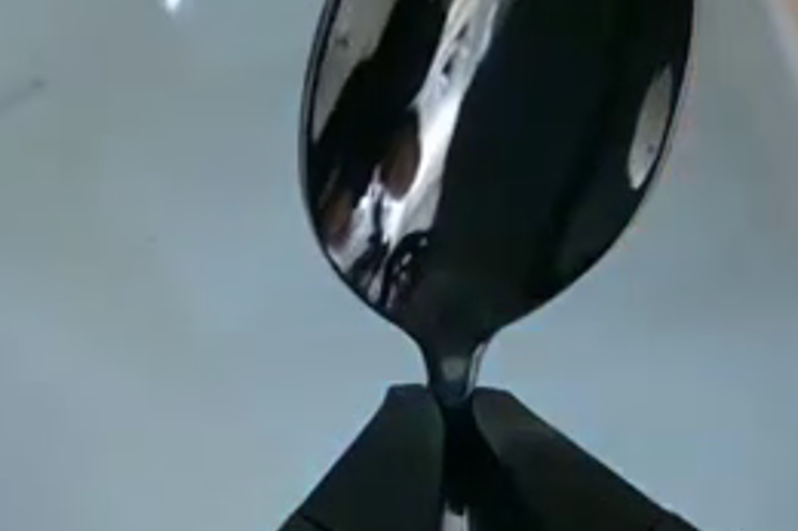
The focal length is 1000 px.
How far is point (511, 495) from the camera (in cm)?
8.1
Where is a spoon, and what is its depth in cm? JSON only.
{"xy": [507, 26], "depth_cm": 9.4}
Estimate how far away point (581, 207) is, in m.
0.10
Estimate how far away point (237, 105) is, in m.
0.19
